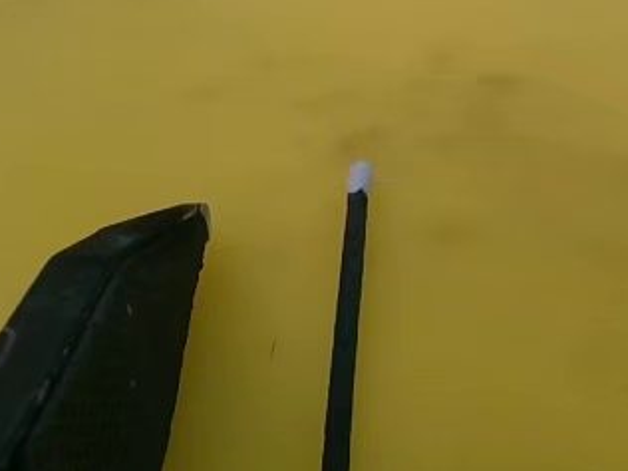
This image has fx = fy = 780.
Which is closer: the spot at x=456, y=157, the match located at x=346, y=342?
Looking at the spot at x=456, y=157 and the match located at x=346, y=342, the camera sits closer to the match located at x=346, y=342.
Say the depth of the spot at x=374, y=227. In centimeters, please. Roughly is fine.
In this image, the depth of the spot at x=374, y=227 is roughly 12 centimeters.
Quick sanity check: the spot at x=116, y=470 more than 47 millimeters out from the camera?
Yes
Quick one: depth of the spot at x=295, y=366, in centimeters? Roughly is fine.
Looking through the camera, the spot at x=295, y=366 is about 11 centimeters away.
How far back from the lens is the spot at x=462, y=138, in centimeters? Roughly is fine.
The range from the camera to the spot at x=462, y=138 is 13 centimeters.
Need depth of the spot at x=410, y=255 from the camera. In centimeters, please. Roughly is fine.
The camera is separated from the spot at x=410, y=255 by 12 centimeters.
